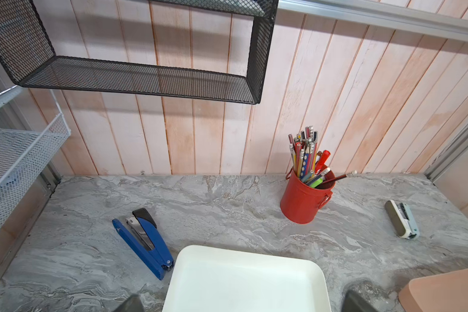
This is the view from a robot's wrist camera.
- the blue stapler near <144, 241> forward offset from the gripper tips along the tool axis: 23.7 cm
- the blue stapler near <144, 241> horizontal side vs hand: left
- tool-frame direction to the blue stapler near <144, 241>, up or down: down
